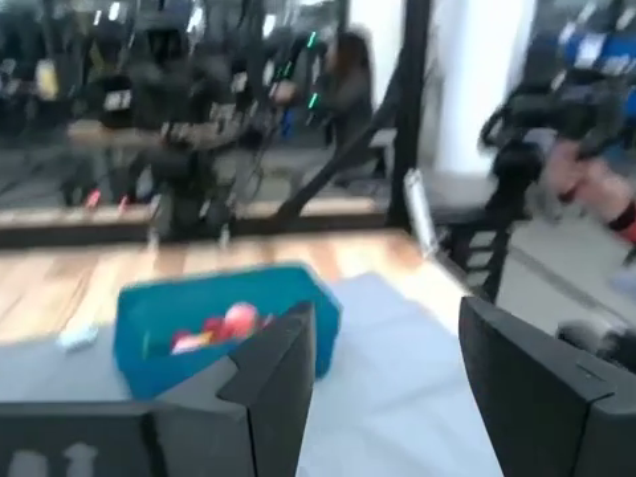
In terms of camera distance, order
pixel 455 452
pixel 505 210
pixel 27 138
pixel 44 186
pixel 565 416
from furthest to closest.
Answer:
pixel 27 138 > pixel 44 186 > pixel 505 210 > pixel 455 452 > pixel 565 416

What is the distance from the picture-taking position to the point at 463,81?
12.302ft

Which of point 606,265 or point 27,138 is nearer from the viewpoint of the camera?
point 606,265

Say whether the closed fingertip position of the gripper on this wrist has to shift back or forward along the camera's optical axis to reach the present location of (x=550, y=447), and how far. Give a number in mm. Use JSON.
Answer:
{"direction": "back", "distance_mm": 44}

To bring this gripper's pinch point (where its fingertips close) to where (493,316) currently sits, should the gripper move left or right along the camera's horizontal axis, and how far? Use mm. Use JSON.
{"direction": "right", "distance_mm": 20}

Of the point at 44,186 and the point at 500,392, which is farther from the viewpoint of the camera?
the point at 44,186

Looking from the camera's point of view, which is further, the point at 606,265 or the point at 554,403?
the point at 606,265

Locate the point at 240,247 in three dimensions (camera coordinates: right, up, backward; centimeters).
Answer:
(-12.3, -1.4, -70.1)

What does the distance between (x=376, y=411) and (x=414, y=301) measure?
204mm

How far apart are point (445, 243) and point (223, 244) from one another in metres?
0.412

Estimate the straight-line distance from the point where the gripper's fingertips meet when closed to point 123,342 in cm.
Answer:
31.7

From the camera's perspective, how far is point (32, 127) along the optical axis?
3568 millimetres

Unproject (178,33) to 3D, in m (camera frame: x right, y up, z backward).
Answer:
(-0.163, 0.241, -0.515)

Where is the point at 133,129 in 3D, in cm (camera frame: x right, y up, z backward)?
(-21.0, 12.5, -50.4)

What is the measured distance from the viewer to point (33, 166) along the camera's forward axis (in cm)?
367.4

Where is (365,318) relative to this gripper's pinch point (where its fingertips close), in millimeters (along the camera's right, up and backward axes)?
(39, -75, -396)

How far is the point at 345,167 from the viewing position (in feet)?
2.374

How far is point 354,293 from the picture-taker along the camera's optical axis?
0.564m

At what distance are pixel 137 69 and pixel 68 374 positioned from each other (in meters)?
0.322

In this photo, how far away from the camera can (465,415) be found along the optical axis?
0.362 metres

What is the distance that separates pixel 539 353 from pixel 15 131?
14.329ft

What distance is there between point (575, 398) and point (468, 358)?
4.0 cm

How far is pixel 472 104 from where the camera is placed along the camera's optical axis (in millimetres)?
3825

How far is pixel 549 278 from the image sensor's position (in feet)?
8.278

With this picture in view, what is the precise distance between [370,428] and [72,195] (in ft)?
8.153

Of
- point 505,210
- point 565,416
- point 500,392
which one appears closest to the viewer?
point 565,416

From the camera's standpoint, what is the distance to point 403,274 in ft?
2.035
